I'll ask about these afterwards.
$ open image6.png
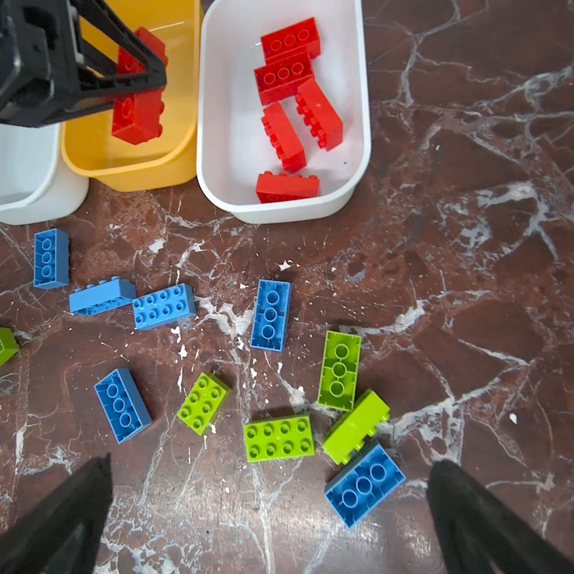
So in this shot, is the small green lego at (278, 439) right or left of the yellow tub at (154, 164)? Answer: right
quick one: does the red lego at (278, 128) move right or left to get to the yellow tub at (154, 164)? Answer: left
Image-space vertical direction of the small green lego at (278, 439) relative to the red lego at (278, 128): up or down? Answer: down
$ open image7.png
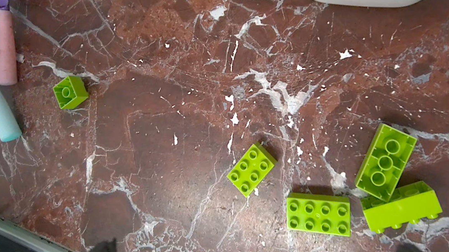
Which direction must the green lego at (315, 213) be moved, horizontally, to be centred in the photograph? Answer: left
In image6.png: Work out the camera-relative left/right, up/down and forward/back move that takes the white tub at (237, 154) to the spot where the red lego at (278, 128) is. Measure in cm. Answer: right 4.7 centimetres, then up 1.1 centimetres, then back 3.8 centimetres
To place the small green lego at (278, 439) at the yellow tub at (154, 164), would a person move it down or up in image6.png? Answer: up
